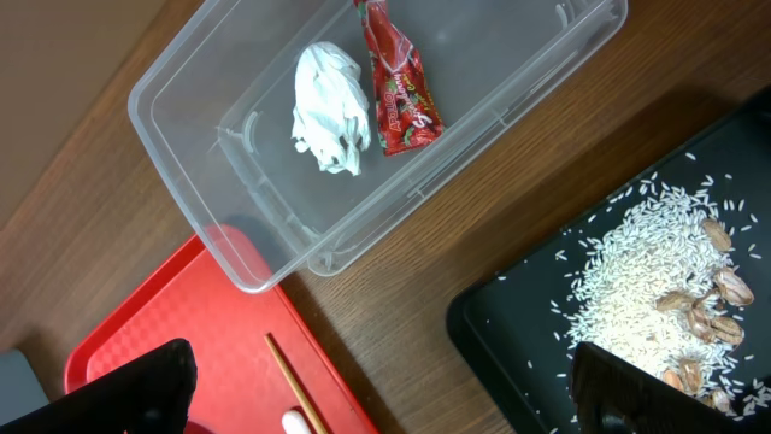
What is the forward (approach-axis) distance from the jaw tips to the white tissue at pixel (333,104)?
25.2 centimetres
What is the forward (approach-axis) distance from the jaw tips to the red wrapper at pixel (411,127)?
23.1 centimetres
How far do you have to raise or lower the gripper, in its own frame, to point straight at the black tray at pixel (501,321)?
down: 13.1 centimetres
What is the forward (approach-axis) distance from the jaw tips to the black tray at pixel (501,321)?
17.3 centimetres
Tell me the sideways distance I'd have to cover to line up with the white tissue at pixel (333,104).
left: 4.1 centimetres
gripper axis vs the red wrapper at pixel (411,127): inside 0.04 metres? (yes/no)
yes
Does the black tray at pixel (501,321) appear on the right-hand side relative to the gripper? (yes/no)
yes
